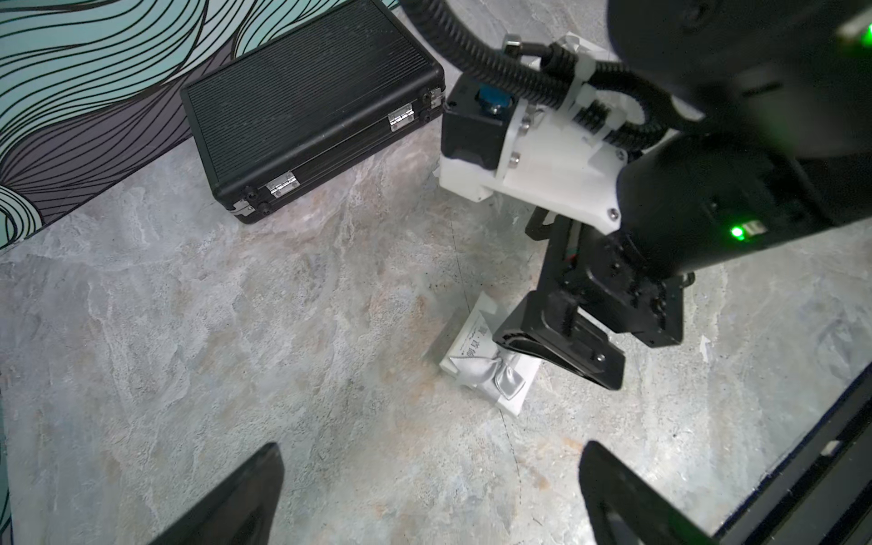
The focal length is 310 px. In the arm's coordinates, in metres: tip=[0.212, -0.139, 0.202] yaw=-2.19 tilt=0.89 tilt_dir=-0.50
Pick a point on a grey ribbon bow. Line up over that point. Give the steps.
Grey ribbon bow: at (486, 373)
Spot straight below the gripper: (460, 430)
Offset right in the image ≈ 0.024 m
Offset up in the image ≈ 0.040 m
Image right, in the arm's axes = (cos(yaw), sin(yaw)) = (cos(-2.19), sin(-2.19)) = (-0.580, -0.814)
Image up, in the arm's axes = (-sin(yaw), cos(yaw)) = (0.814, -0.580)
Move = offset right · image right + offset up · image up = 0.024 · (-0.580, -0.814) + 0.040 · (0.814, -0.580) = (0.019, -0.043) m
New position = tip + move = (0.212, -0.139) + (0.019, -0.043) = (0.231, -0.182) m
Length of the move = √(0.019² + (-0.043)²) = 0.047 m
Lined up before the move (within 0.02 m)? 0.047 ≥ 0.02, so no
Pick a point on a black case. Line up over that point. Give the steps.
Black case: at (337, 87)
Spot straight below the gripper: (460, 430)
Offset right in the image ≈ -0.132 m
Offset up in the image ≈ 0.352 m
Image right, in the arm's axes = (cos(yaw), sin(yaw)) = (cos(-2.19), sin(-2.19)) = (-0.580, -0.814)
Image up, in the arm's axes = (-sin(yaw), cos(yaw)) = (0.814, -0.580)
Move = offset right · image right + offset up · image up = -0.132 · (-0.580, -0.814) + 0.352 · (0.814, -0.580) = (0.363, -0.097) m
New position = tip + move = (0.212, -0.139) + (0.363, -0.097) = (0.575, -0.236) m
Length of the move = √(0.363² + (-0.097)²) = 0.376 m
Lined up before the move (within 0.02 m)? 0.376 ≥ 0.02, so no
